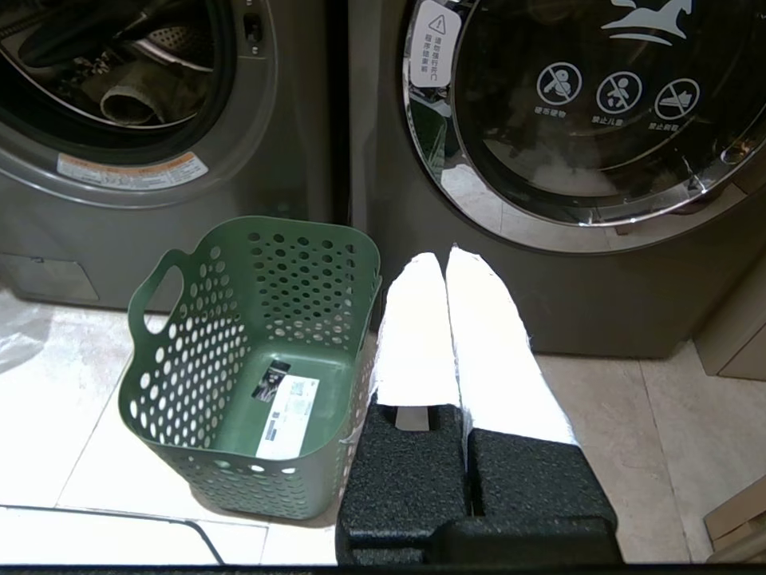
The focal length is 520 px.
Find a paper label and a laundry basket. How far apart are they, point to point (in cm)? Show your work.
Paper label: pixel (159, 176), depth ≈ 80.6 cm
Laundry basket: pixel (241, 398), depth ≈ 92.3 cm
Difference across the image ≈ 38.3 cm
Depth difference = 92.3 - 80.6 = 11.7 cm
Total distance = sqrt(difference across the image^2 + depth difference^2) = sqrt(38.3^2 + 11.7^2) = 40.0 cm
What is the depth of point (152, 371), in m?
0.659
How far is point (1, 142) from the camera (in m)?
0.781
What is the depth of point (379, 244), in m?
0.873
